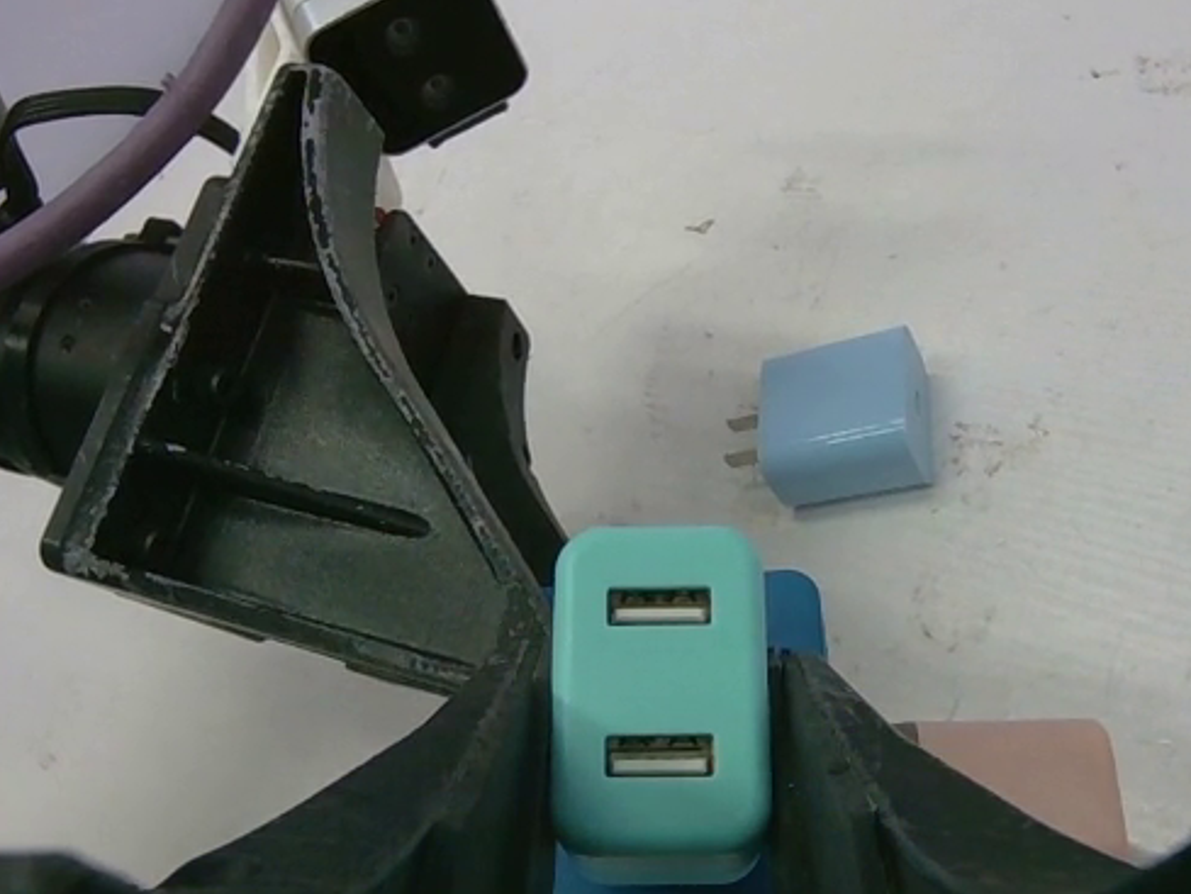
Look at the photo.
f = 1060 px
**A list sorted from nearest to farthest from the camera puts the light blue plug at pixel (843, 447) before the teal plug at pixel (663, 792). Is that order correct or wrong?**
Wrong.

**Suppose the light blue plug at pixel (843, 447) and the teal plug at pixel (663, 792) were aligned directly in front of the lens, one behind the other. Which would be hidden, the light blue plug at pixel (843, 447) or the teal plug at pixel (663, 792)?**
The light blue plug.

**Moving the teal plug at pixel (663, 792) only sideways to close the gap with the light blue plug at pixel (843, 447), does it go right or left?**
Right.

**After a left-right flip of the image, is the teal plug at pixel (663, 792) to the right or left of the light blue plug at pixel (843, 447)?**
Right.

